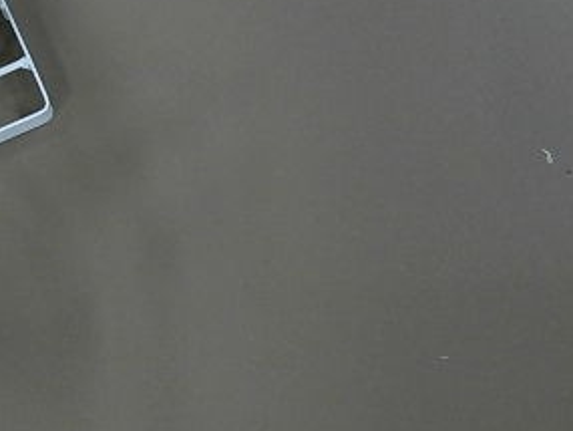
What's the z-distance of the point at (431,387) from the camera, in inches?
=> 16.6 inches
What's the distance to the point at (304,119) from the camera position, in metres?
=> 0.440 metres
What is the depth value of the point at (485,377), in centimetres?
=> 42.5 centimetres
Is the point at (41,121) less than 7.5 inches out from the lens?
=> no
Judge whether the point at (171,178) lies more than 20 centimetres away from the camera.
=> yes
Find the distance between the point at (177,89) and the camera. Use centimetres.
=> 43.6 centimetres
